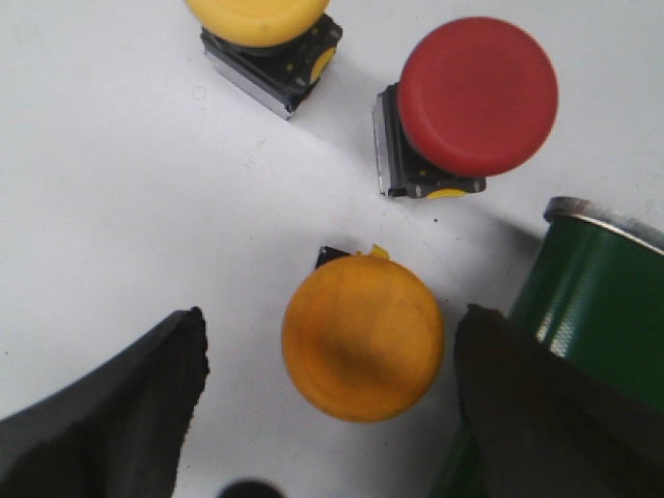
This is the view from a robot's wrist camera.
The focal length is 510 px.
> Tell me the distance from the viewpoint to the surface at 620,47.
roughly 0.20 m
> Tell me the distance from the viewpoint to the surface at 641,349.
roughly 0.13 m
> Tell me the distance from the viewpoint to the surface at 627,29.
roughly 0.20 m
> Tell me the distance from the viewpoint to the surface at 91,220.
roughly 0.19 m
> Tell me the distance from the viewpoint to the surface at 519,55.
roughly 0.12 m
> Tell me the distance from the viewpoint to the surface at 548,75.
roughly 0.12 m
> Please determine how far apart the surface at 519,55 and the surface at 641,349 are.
roughly 0.08 m
